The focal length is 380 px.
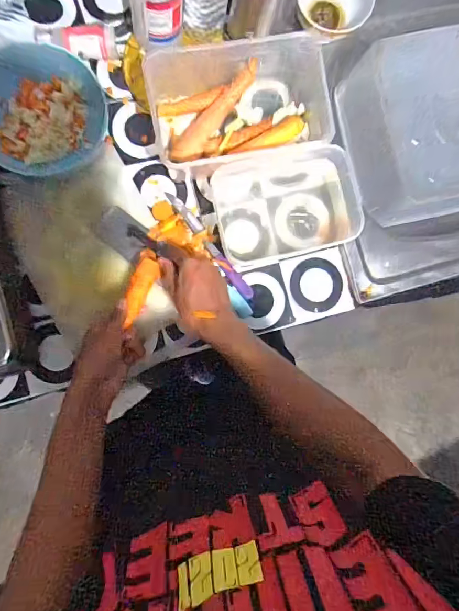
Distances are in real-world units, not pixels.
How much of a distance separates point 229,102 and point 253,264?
0.775ft

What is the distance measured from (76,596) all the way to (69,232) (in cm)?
42.9

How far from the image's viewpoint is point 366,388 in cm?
148.3

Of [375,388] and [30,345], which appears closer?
[30,345]

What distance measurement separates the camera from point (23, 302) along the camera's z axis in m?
0.529

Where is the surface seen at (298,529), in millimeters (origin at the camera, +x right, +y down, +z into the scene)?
(45, 146, 250)

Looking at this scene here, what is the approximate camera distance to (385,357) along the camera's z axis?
1472mm

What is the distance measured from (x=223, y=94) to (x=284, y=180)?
152 millimetres

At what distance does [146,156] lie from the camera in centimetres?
58.4

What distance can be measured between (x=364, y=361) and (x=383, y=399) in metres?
0.162

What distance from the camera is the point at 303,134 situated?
566 millimetres

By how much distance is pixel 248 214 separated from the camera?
1.879ft

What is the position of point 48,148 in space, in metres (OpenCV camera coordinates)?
(-0.253, -0.219, 0.536)

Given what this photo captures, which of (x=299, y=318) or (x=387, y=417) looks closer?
(x=299, y=318)

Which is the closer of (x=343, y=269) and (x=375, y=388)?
(x=343, y=269)

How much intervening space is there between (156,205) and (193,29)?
0.894 feet

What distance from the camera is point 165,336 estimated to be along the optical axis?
57.4 cm

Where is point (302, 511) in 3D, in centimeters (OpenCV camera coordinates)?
(5.1, 14.5, 26.9)

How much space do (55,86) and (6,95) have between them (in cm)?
6.5

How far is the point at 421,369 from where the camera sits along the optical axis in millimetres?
1465

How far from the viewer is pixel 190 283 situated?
0.482 meters
